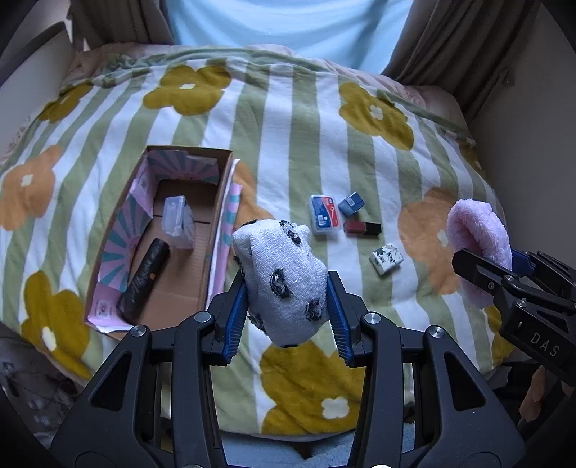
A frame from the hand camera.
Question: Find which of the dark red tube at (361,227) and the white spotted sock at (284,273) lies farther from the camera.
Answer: The dark red tube

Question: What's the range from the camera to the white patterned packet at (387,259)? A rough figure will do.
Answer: 0.40 m

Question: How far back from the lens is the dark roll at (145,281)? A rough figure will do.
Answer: 0.29 m

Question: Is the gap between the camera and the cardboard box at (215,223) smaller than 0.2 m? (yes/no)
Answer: No

